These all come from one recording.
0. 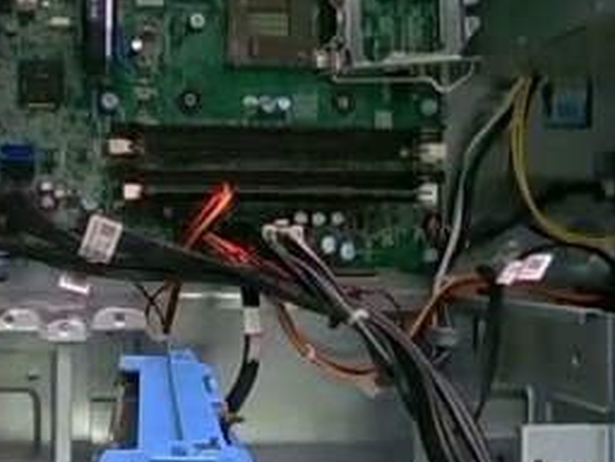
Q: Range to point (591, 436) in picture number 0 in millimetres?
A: 345 mm
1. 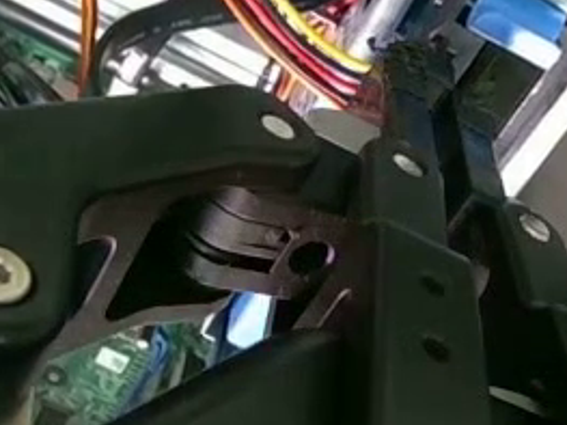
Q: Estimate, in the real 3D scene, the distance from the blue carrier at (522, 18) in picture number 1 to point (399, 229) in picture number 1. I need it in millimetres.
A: 66 mm
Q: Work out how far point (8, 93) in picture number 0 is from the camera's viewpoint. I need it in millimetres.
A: 432 mm
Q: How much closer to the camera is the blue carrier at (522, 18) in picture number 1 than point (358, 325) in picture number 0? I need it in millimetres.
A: 260 mm
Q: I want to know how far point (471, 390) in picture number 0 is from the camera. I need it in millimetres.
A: 432 mm
